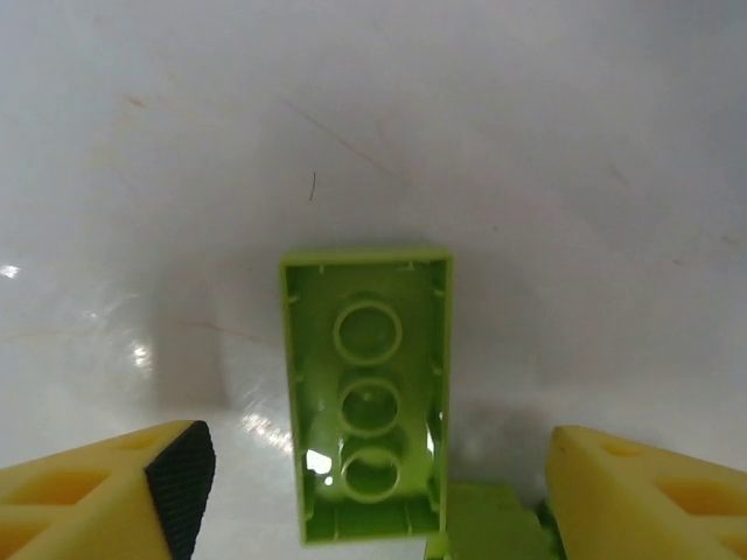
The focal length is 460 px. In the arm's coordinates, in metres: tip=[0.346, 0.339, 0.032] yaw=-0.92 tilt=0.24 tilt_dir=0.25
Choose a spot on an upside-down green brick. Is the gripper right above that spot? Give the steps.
Upside-down green brick: at (367, 397)
Where the gripper would land: (377, 444)
Gap right in the picture ≈ -0.003 m
Gap up in the picture ≈ 0.010 m
Picture right, in the arm's axes = (cos(yaw), sin(yaw)) = (cos(-0.92), sin(-0.92)) = (0.606, -0.796)
Picture up, in the arm's axes = (-sin(yaw), cos(yaw)) = (0.796, 0.606)
Move = gap right × picture right + gap up × picture up = -0.003 × (0.606, -0.796) + 0.010 × (0.796, 0.606) = (0.006, 0.008) m
Target = tip + move = (0.346, 0.339) + (0.006, 0.008) = (0.352, 0.347) m
Distance to move = √(0.006² + 0.008²) = 0.010 m
Lined up (within 0.02 m)? 0.010 < 0.02, so yes
